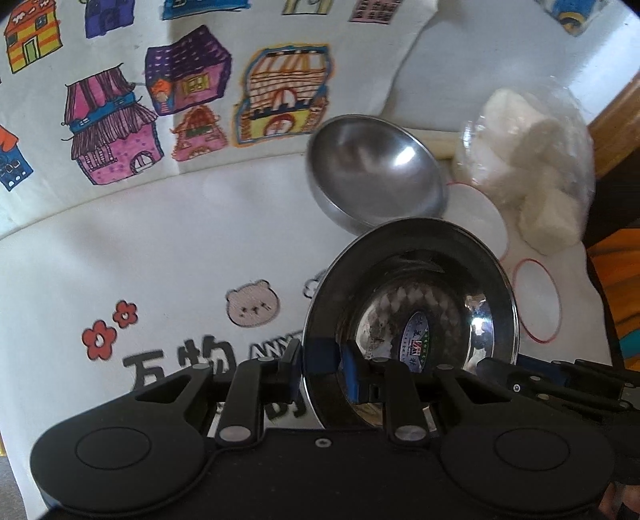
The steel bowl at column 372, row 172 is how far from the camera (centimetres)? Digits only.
25.1
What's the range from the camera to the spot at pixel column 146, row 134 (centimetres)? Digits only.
18.6
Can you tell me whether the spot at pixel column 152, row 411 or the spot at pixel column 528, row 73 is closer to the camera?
spot at pixel column 152, row 411
